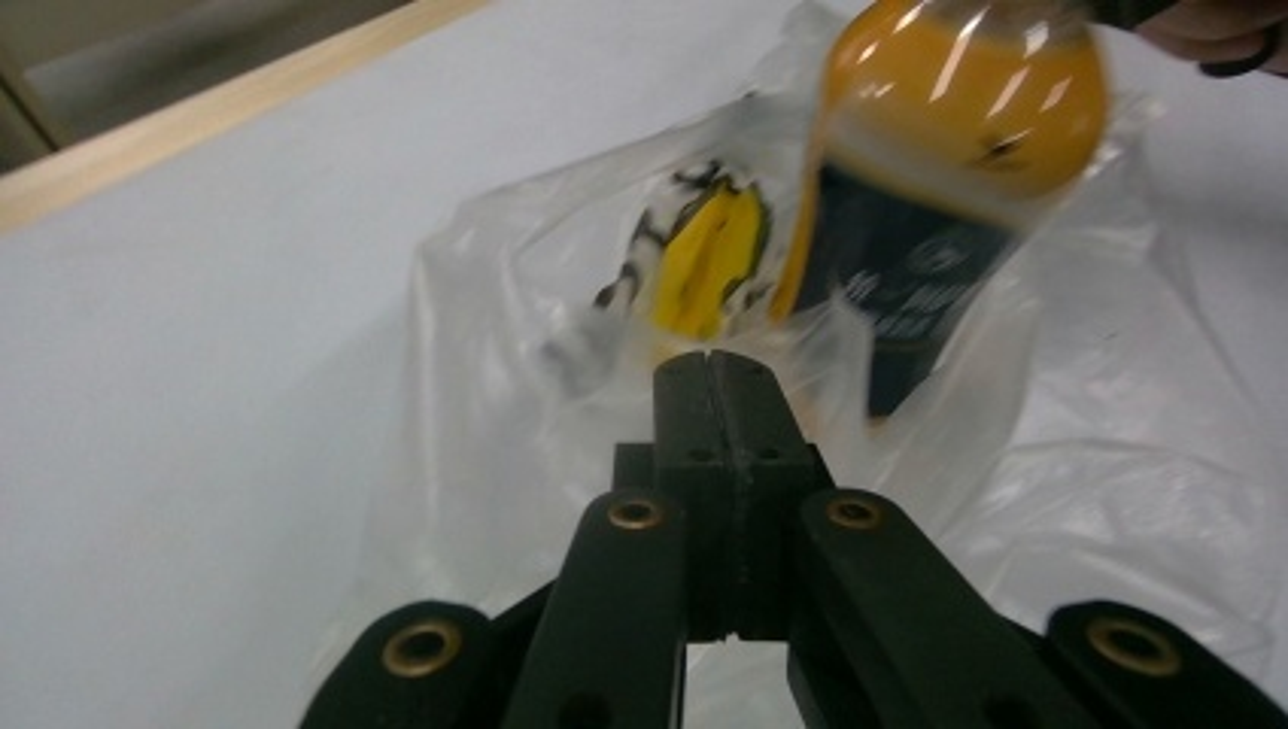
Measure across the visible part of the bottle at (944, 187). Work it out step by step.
Real size ≈ 5.3 cm
Endpoints: (823, 94), (1016, 242)
Apparent size = sqrt((1016 - 823)^2 + (242 - 94)^2) = 243 px
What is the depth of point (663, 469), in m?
0.08
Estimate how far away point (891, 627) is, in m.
0.05
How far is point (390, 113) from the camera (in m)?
0.33
